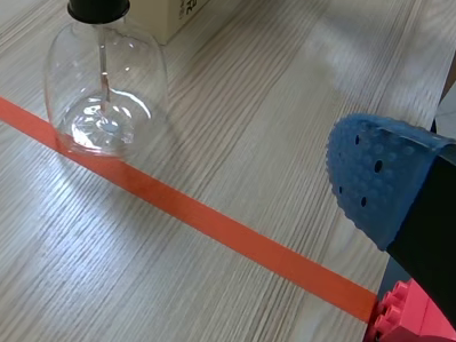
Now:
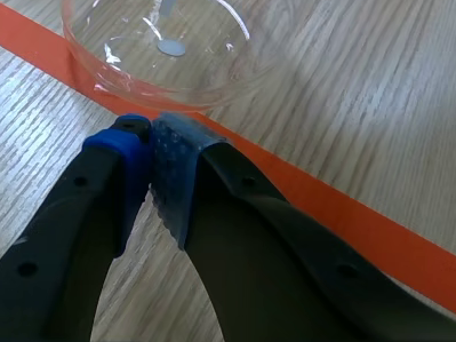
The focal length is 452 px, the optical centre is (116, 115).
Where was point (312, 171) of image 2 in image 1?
[176, 187]
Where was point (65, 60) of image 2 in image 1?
[54, 137]
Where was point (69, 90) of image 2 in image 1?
[54, 153]
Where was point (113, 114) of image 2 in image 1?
[77, 164]
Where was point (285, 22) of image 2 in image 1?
[176, 109]
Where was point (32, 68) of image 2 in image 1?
[36, 142]
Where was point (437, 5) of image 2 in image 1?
[270, 93]
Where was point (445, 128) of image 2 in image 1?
[255, 163]
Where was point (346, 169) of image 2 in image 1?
[195, 186]
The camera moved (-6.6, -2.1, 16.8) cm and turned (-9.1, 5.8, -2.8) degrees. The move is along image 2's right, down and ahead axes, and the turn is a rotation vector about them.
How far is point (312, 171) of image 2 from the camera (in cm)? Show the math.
Match in image 1: (176, 187)
Lens distortion: small
Without the rotation = (176, 187) rotated by (9.1, -5.8, 2.8) degrees = (128, 116)
Shift in x = 128 − 312 = -184 px
Pixels from centre = 128 − 116 = 12 px
Depth = (focal length × move right − pixels from centre × move ahead) / shift = (452 × (-6.6) − 12 × 16.8) / (-184) = (-2983.2 − 201.6) / (-184) = -3184.8 / (-184) = 17.3 cm
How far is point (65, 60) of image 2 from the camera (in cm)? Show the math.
Match in image 1: (54, 137)
Lens distortion: small
Without the rotation = (54, 137) rotated by (9.1, -5.8, 2.8) degrees = (7, 60)
Shift in x = 7 − 65 = -58 px
Pixels from centre = 7 − 116 = -109 px
Depth = (focal length × move right − pixels from centre × move ahead) / shift = (452 × (-6.6) − (-109) × 16.8) / (-58) = (-2983.2 − (-1831.2)) / (-58) = -1152 / (-58) = 19.9 cm
